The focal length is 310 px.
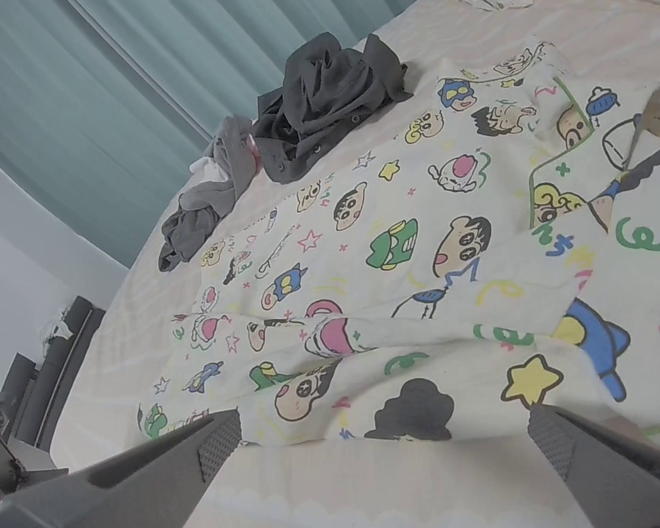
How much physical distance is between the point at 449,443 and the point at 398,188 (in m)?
0.21

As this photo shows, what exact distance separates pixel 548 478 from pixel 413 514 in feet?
0.21

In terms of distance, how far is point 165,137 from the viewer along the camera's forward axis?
166.8 centimetres

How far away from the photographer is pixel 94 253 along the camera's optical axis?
2338mm

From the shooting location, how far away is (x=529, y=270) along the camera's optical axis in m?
0.11

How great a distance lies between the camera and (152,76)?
4.634ft

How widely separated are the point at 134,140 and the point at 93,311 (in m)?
1.45

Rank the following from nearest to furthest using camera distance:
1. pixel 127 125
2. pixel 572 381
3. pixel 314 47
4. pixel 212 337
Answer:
pixel 572 381 < pixel 212 337 < pixel 314 47 < pixel 127 125

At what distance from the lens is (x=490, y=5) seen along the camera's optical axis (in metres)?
0.42

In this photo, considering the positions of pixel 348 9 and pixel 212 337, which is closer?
pixel 212 337

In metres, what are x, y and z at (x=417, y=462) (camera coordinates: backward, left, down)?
(-0.129, -0.039, 0.096)

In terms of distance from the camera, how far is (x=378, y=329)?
0.493 ft

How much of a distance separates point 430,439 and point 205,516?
0.686 ft

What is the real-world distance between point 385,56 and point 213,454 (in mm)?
448

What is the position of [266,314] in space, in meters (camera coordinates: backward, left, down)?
(-0.295, 0.061, 0.048)

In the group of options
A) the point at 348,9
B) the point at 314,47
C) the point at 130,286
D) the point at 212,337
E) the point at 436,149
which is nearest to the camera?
the point at 436,149

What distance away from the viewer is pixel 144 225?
2.17 meters

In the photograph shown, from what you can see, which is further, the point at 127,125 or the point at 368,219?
the point at 127,125

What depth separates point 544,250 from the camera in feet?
0.37

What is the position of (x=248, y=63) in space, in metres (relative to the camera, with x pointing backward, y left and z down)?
(-1.362, 0.431, -0.984)

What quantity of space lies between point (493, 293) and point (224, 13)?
1700mm

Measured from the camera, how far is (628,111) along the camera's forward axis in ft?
0.34

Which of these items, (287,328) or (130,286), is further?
(130,286)
